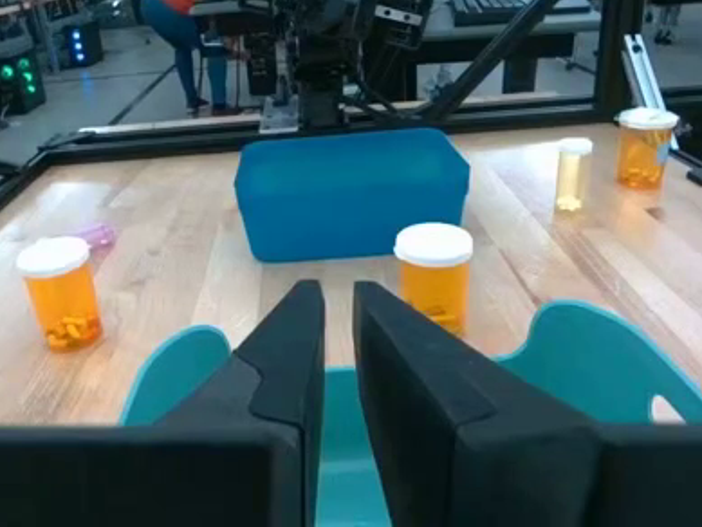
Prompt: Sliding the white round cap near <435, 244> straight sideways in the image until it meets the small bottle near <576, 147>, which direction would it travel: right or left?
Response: Right

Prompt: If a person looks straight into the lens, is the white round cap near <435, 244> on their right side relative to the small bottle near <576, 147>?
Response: Yes

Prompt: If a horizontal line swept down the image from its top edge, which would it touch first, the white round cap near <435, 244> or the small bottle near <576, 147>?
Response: The small bottle

